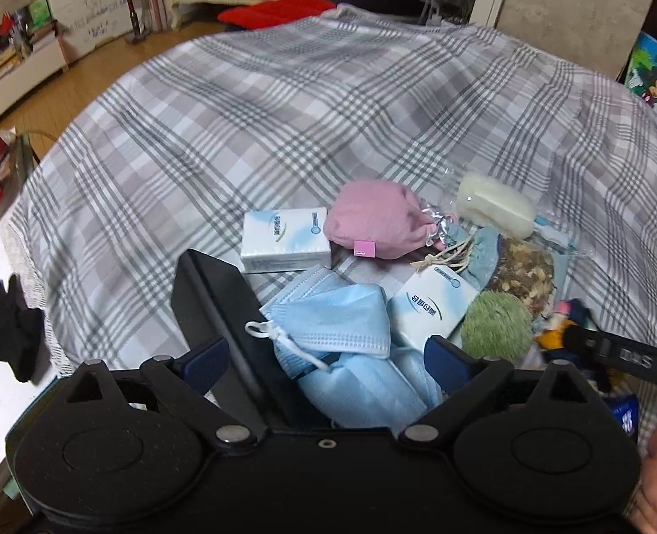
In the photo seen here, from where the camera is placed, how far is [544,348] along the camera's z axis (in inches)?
7.97

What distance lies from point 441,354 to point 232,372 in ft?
0.382

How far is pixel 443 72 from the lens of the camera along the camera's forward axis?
0.373 meters

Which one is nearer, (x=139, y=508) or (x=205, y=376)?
(x=139, y=508)

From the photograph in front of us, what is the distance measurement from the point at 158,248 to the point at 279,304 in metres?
0.151

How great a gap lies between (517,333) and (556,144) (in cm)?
37.5

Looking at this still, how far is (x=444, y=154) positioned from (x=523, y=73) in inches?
10.62

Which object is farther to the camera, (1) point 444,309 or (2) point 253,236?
(2) point 253,236

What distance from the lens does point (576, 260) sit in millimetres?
265

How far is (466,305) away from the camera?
21.8cm

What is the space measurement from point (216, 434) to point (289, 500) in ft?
0.075

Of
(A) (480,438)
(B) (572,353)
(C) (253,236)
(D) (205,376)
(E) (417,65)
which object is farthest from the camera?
(E) (417,65)

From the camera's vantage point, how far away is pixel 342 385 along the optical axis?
175 millimetres

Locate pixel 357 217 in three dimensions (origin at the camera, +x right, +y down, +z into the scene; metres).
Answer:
(0.021, -0.037, 0.237)

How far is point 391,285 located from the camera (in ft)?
0.849

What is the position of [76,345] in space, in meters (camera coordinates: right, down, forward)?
(-0.258, 0.081, 0.244)

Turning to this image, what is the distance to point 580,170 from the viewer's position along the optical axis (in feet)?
1.194

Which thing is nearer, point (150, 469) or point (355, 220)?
point (150, 469)

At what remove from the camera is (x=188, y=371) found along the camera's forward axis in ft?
0.313

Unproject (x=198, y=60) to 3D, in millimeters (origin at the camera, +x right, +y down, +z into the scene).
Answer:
(-204, -323, 394)

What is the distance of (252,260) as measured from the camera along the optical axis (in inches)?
9.78

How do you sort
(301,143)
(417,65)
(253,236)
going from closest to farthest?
(253,236)
(301,143)
(417,65)
